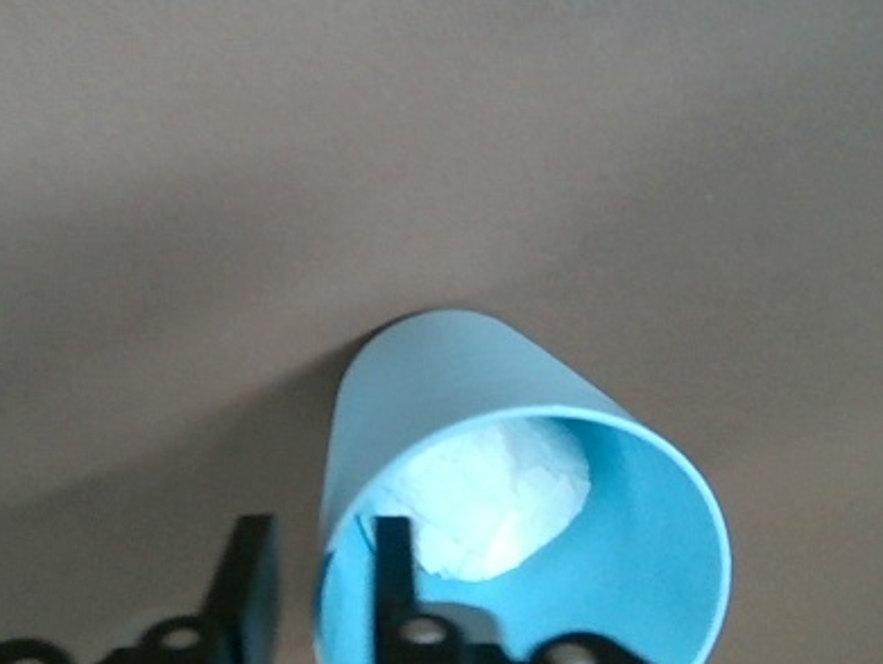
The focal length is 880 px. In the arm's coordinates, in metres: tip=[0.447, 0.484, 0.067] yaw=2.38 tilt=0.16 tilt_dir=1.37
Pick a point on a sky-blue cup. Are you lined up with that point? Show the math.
Sky-blue cup: pixel (637, 574)
Spot straight below the gripper: (325, 558)
Error right in the picture ≈ 0.064 m
Error up in the picture ≈ -0.015 m
Picture right, in the arm's axes = (cos(yaw), sin(yaw)) = (cos(2.38), sin(2.38)) = (-0.724, 0.690)
Picture up, in the arm's axes = (-sin(yaw), cos(yaw)) = (-0.690, -0.724)
Move = error right × picture right + error up × picture up = 0.064 × (-0.724, 0.690) + (-0.015) × (-0.690, -0.724) = (-0.036, 0.055) m
New position = tip + move = (0.447, 0.484) + (-0.036, 0.055) = (0.411, 0.539) m
Length of the move = √((-0.036)² + 0.055²) = 0.066 m
Lined up (within 0.02 m)? 0.066 ≥ 0.02, so no
